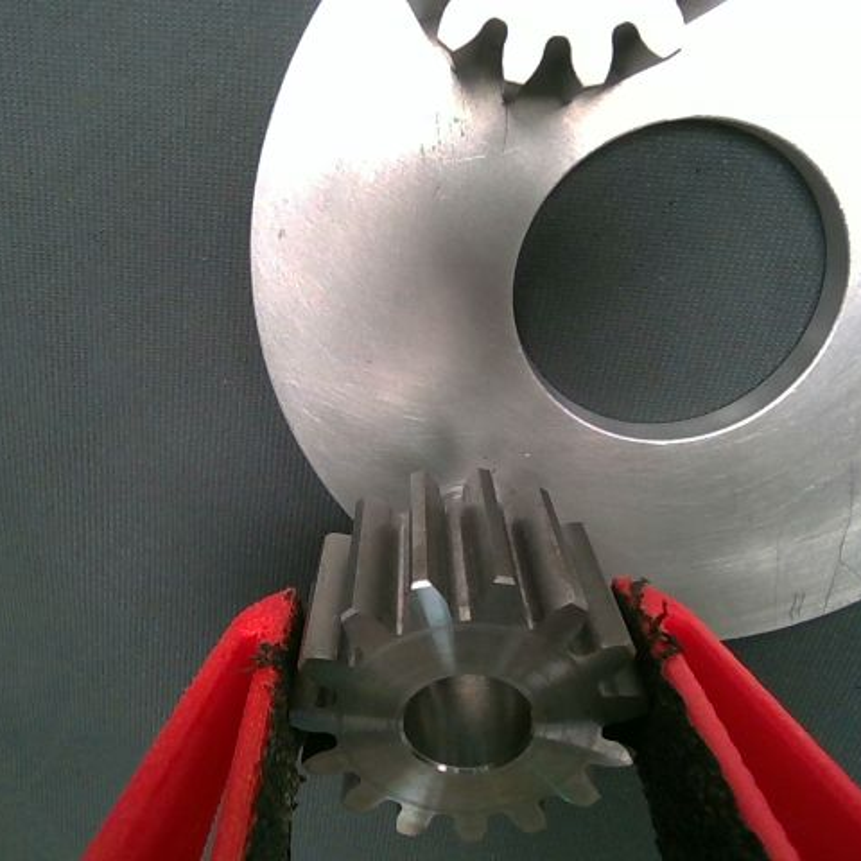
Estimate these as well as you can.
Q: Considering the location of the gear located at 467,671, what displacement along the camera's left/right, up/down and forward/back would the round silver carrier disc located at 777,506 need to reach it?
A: left: 5.8cm, down: 1.4cm, back: 4.2cm
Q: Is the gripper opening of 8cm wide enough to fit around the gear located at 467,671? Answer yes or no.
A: yes
